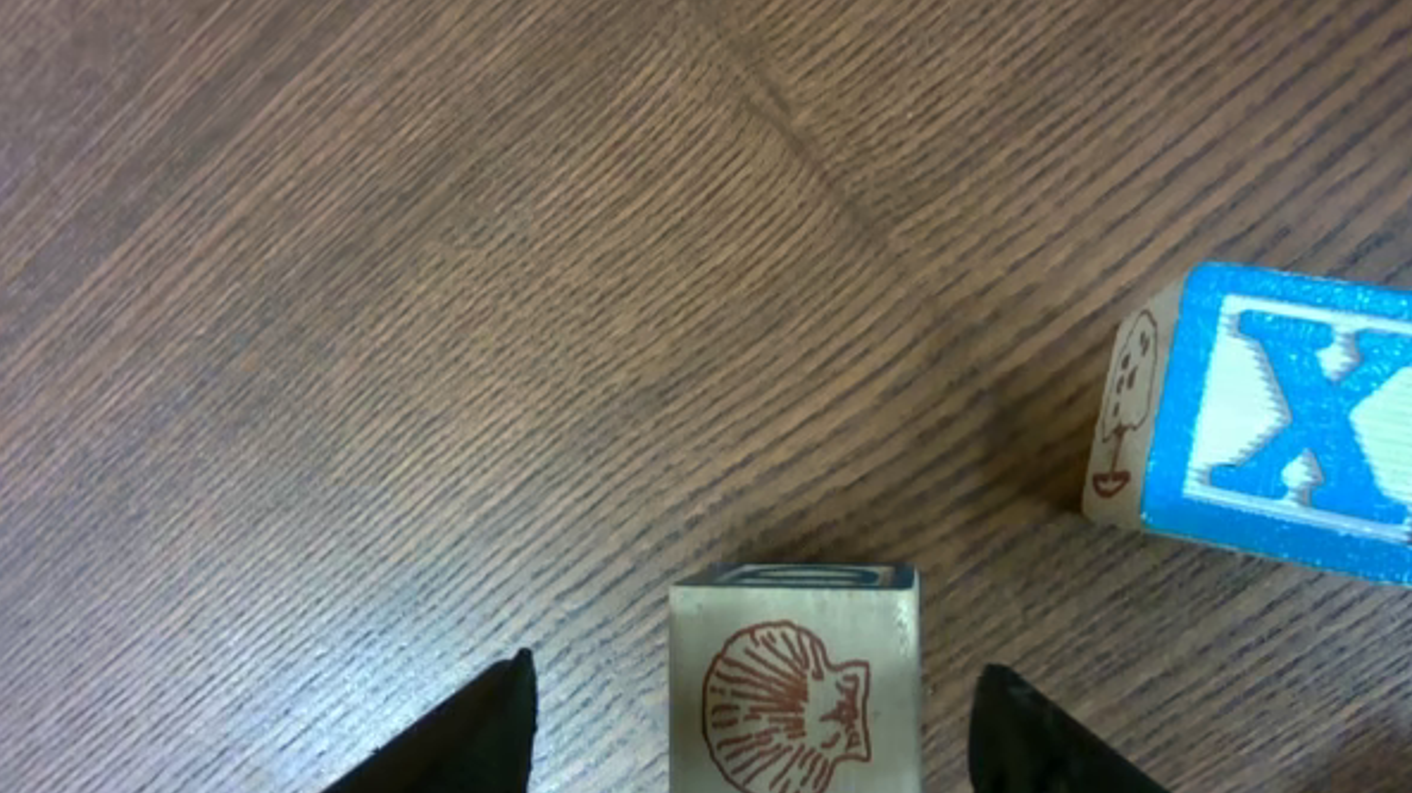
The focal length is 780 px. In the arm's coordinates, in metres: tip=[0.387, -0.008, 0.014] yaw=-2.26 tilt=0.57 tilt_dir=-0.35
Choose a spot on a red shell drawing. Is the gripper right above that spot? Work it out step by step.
Red shell drawing: at (789, 708)
Going straight down, the gripper lands at: (750, 700)
Error right in the picture ≈ 0.006 m
Error up in the picture ≈ 0.001 m
Picture right, in the arm's axes = (cos(yaw), sin(yaw)) = (cos(-2.26), sin(-2.26)) = (-0.636, -0.772)
Picture up, in the arm's axes = (-sin(yaw), cos(yaw)) = (0.772, -0.636)
Move = error right * picture right + error up * picture up = 0.006 * (-0.636, -0.772) + 0.001 * (0.772, -0.636) = (-0.003, -0.005) m
Goal = tip + move = (0.387, -0.008) + (-0.003, -0.005) = (0.384, -0.013) m
Length of the move = sqrt((-0.003)^2 + (-0.005)^2) = 0.006 m
Lined up (within 0.02 m)? 0.006 < 0.02, so yes
